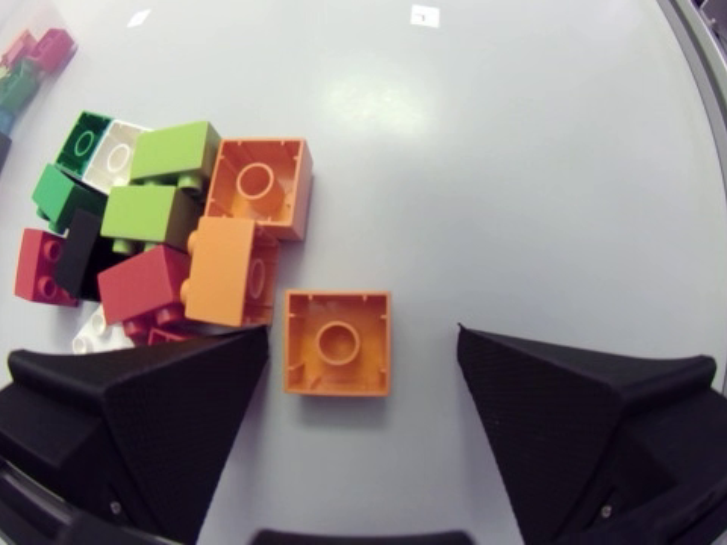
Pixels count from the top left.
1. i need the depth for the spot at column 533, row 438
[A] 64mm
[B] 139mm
[A] 64mm
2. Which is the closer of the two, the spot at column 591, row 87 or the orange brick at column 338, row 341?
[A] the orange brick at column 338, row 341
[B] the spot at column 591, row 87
[A] the orange brick at column 338, row 341
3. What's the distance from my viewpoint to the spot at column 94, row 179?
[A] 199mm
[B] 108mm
[B] 108mm
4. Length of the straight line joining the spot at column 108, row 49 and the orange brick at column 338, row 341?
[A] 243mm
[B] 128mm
[A] 243mm
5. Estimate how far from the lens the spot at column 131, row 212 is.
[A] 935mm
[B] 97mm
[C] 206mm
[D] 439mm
[B] 97mm
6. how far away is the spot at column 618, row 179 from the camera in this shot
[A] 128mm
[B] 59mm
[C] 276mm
[A] 128mm
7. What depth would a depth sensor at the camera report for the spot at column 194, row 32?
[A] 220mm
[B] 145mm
[B] 145mm
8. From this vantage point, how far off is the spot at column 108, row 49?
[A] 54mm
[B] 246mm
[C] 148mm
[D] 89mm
[C] 148mm
